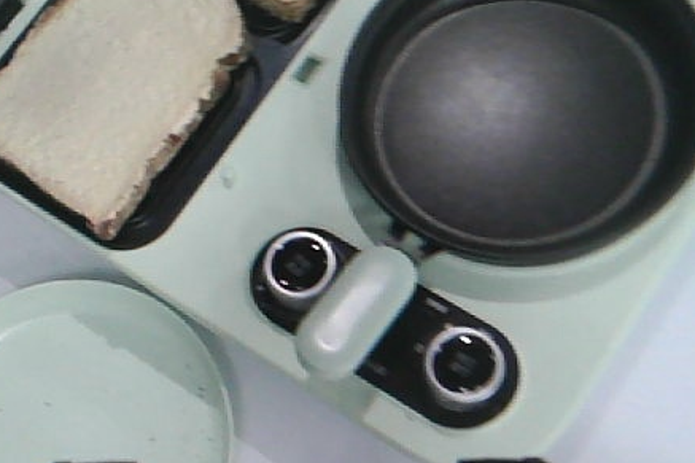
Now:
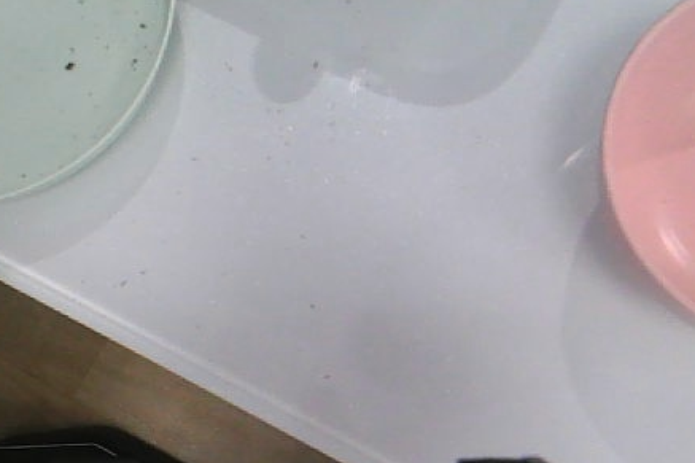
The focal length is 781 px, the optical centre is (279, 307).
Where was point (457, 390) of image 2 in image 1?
out of view
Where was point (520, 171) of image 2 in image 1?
out of view
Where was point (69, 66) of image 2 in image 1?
out of view
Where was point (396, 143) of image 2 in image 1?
out of view
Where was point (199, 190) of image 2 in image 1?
out of view
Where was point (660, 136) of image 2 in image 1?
out of view
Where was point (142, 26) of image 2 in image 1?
out of view
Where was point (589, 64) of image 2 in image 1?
out of view
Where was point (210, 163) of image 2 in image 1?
out of view
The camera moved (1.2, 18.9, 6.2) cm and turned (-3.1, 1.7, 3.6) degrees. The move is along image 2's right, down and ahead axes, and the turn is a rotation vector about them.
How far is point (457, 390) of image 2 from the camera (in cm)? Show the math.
In image 1: out of view, so can't triangulate
Depth ≈ 30.8 cm
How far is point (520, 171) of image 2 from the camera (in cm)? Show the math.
In image 1: out of view, so can't triangulate
Depth ≈ 32.3 cm
